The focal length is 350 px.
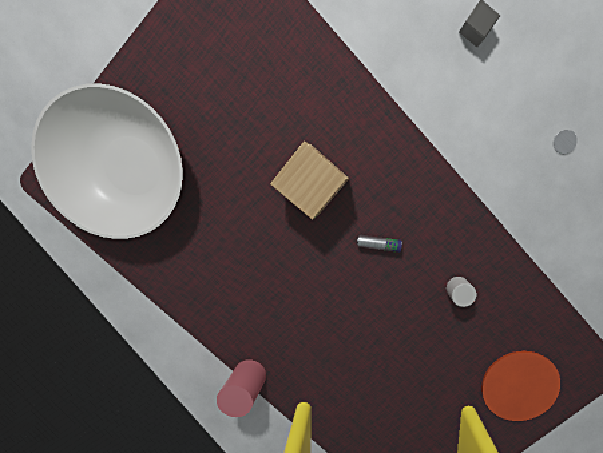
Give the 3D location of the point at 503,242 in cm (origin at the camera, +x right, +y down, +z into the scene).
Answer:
(23.9, 1.9, 36.7)

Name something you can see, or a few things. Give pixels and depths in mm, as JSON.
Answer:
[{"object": "coin", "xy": [564, 142], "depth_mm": 341}, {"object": "cylinder", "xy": [461, 291], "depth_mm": 355}, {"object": "block", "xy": [479, 23], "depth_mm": 327}, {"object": "coaster", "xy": [520, 385], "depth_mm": 380}, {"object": "battery", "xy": [380, 243], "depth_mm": 382}, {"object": "cube", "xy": [309, 181], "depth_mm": 349}]

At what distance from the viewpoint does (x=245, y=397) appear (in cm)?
39.4

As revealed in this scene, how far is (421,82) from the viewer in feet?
1.20

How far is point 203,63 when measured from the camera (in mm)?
408

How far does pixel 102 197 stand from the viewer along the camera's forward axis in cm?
44.1

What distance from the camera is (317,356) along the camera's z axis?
43.1 cm

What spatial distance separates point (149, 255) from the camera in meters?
0.45

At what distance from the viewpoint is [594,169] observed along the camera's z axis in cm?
34.0

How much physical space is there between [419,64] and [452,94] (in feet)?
0.15

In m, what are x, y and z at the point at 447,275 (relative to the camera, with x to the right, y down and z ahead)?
(0.178, 0.060, 0.385)

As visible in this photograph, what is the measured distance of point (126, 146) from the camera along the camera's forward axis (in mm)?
433

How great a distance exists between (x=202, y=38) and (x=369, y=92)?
0.593 feet
